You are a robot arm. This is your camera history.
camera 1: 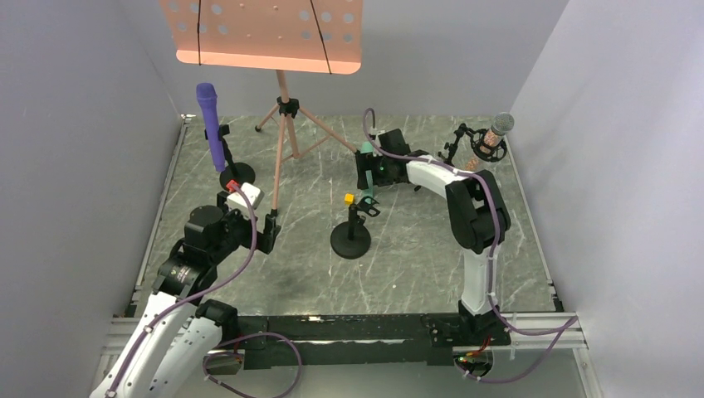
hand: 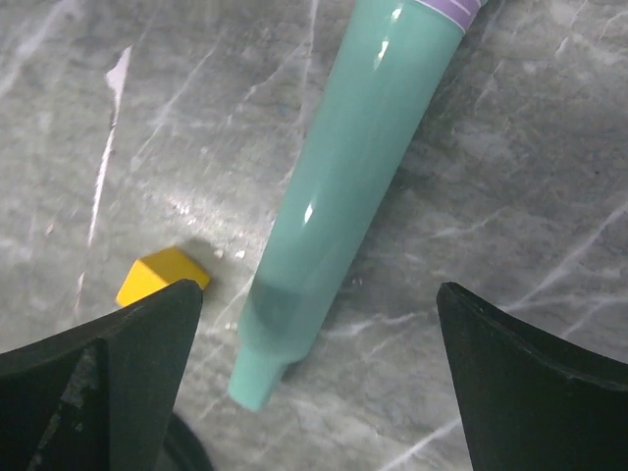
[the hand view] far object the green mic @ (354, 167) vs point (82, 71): point (82, 71)
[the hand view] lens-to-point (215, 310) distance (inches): 8.1
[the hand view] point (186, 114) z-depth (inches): 7.3
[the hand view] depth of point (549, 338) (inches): 3.5
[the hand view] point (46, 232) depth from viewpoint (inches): 8.9
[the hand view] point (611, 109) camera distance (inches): 5.4
